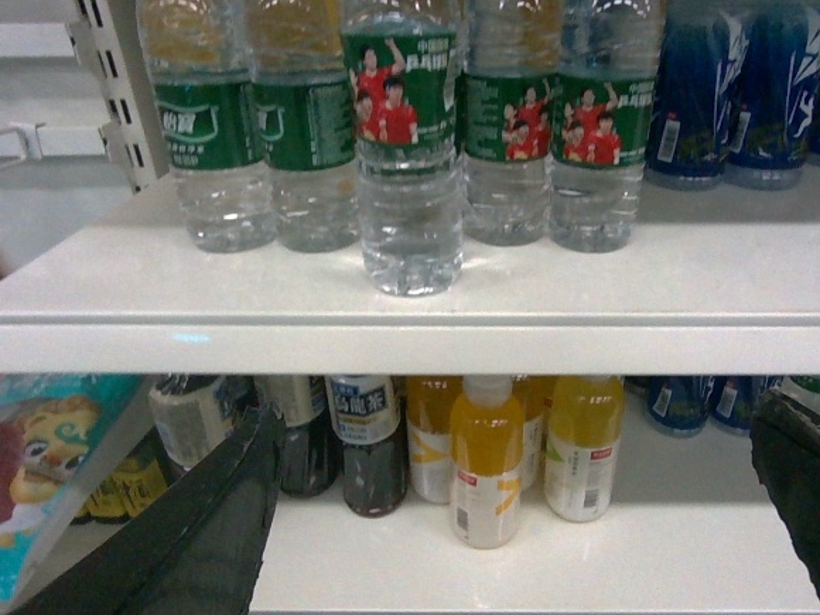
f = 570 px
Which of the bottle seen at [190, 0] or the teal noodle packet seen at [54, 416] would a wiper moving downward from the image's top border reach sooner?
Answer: The bottle.
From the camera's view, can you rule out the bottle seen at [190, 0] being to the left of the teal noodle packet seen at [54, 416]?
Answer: Yes.
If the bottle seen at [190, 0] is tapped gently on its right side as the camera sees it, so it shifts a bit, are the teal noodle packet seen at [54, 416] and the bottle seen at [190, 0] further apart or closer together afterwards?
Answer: Closer together.
